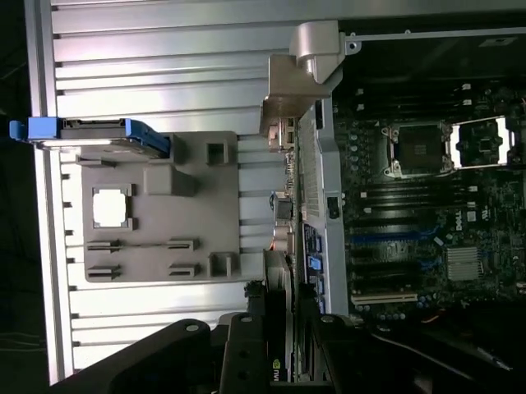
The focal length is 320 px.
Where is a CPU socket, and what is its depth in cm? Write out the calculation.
Location: (417, 145)
Endpoints: (387, 151), (449, 148)
Span in pixels = sqrt((449 - 387)**2 + (151 - 148)**2) = 62 px
Physical span ~ 8.4 cm
Distance from the camera = focal length * physical span / span in pixels = 320 * 8.4 / 62 = 43.4 cm
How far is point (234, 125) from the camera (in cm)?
45.9
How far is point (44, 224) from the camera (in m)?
0.460
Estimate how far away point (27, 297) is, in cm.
127.3
